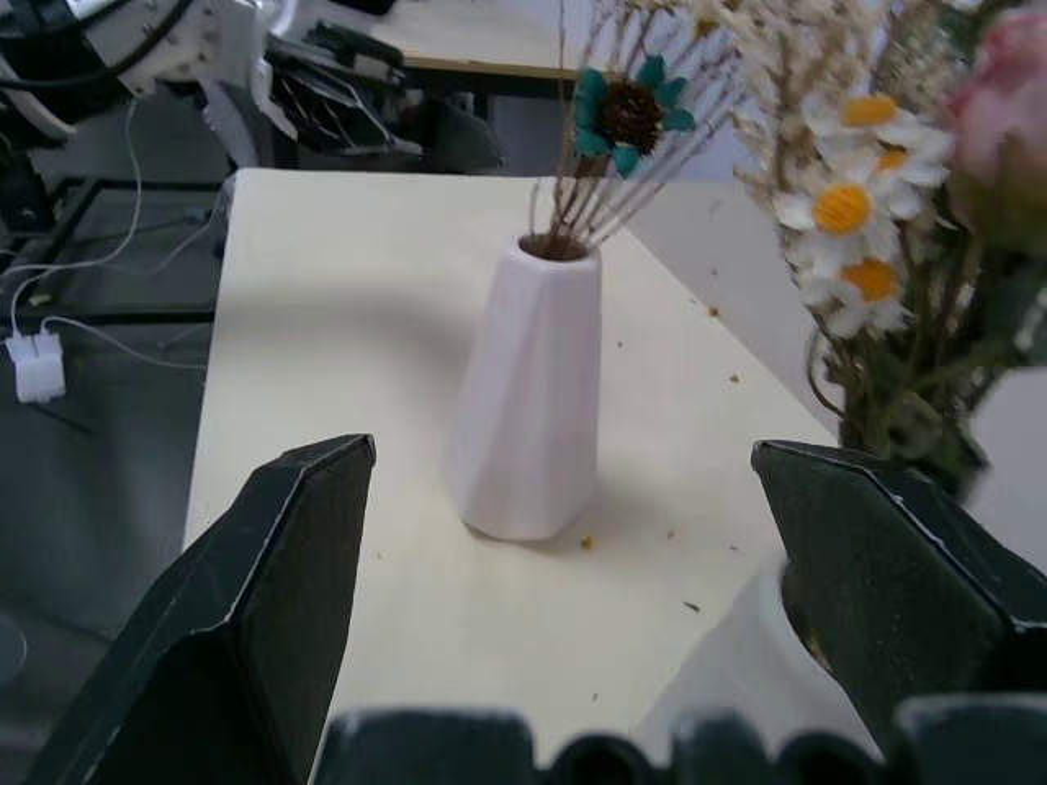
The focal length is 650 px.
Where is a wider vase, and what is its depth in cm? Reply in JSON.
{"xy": [521, 457], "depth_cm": 29.4}
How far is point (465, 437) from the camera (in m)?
0.31
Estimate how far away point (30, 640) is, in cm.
40.9
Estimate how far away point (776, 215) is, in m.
0.12
